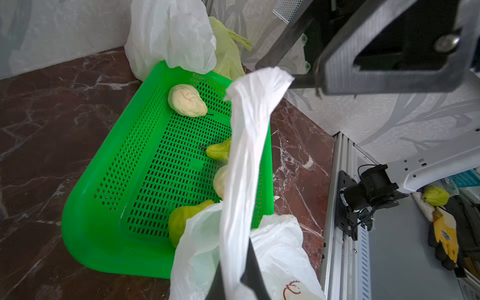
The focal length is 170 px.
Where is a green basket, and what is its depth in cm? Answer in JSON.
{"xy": [150, 171], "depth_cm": 32.3}
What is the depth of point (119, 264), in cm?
17.7
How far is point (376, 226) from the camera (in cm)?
52.2
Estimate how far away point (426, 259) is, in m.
0.542
